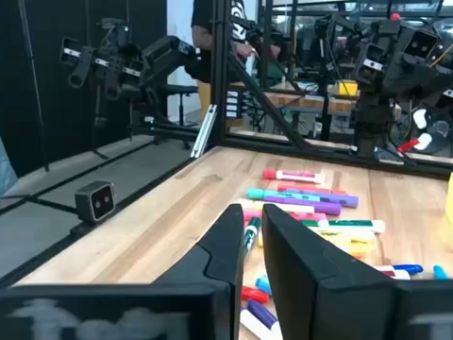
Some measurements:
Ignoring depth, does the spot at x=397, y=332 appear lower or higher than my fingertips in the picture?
Lower.
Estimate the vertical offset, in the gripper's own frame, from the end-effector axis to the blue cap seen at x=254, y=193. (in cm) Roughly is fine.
Down 17 centimetres.
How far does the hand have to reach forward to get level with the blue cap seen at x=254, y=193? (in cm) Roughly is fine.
38 centimetres.
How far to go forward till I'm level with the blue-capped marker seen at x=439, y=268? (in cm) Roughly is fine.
20 centimetres.
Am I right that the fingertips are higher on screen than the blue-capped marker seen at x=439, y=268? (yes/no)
Yes.
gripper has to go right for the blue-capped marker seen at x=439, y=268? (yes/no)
Yes.
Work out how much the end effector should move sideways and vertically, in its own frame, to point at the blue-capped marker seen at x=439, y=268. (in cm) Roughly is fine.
Right 24 centimetres; down 18 centimetres.
